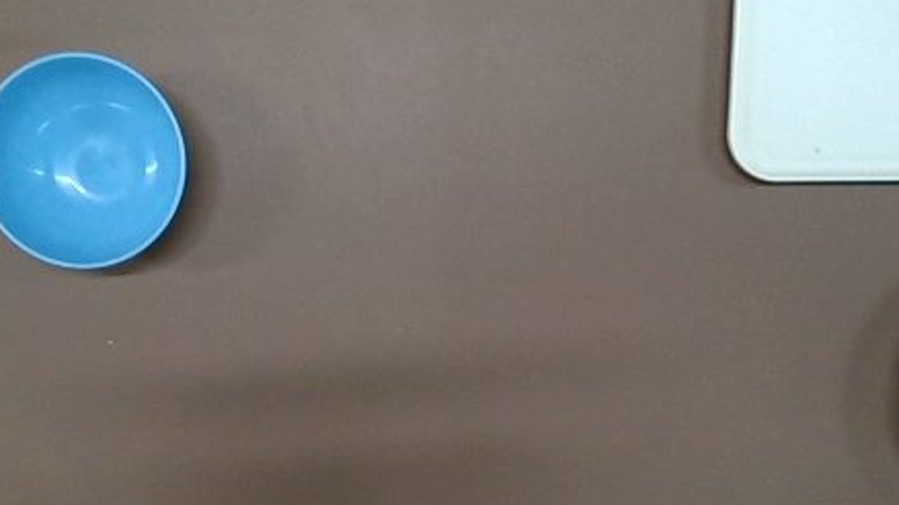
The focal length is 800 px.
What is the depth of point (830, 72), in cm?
53.3
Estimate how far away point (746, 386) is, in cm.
55.9
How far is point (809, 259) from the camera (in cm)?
54.8
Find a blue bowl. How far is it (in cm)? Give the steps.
Position in the image: (76, 138)
Edges: (80, 54), (80, 267)
Apparent span = 267 - 54 = 213 px
Actual span ≈ 13.4 cm
Depth = focal length * actual span / apparent span = 800 * 13.4 / 213 = 50.3 cm
